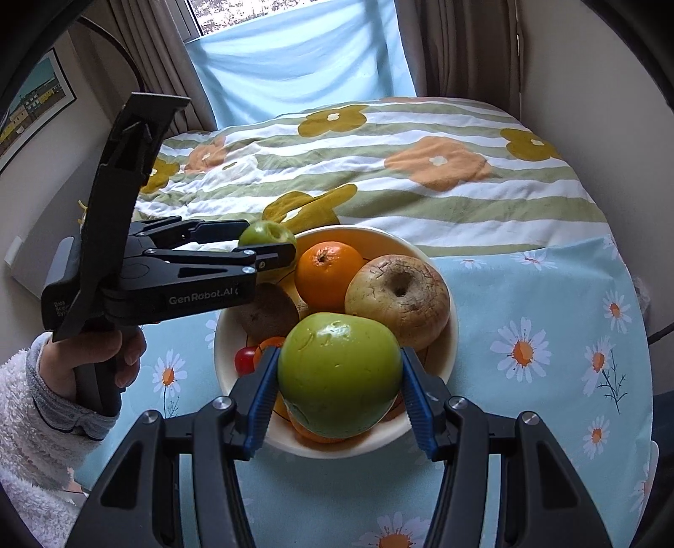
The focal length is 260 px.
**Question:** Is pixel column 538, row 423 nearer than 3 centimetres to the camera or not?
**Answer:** No

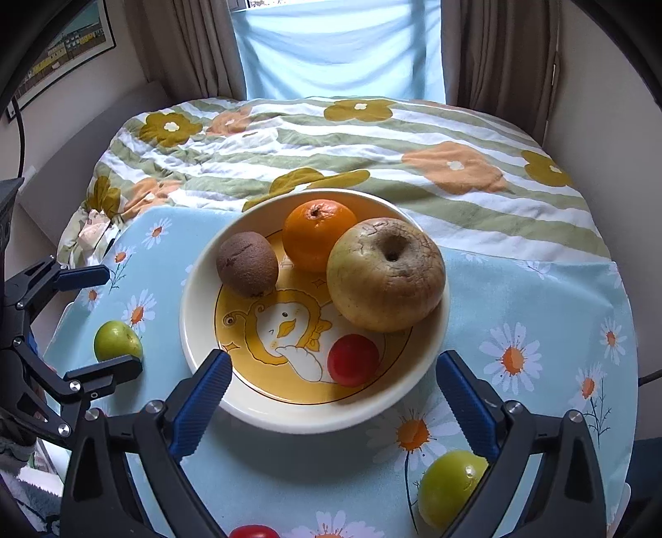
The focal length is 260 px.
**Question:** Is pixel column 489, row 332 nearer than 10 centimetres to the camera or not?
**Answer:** No

